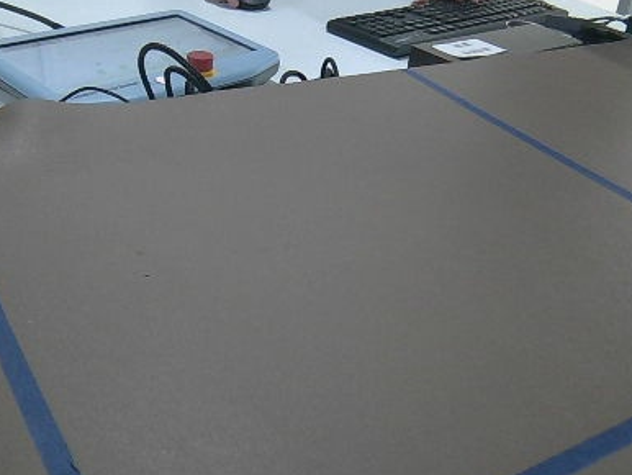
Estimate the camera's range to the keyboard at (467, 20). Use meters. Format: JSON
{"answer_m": 1.089}
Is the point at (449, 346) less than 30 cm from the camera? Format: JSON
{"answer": false}
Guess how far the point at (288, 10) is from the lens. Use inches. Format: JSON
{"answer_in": 44.3}
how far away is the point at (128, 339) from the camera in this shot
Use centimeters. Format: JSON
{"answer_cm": 33.5}
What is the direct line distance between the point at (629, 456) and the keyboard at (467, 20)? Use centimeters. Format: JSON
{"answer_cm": 88.2}
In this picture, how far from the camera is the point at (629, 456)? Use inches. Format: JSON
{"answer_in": 12.0}
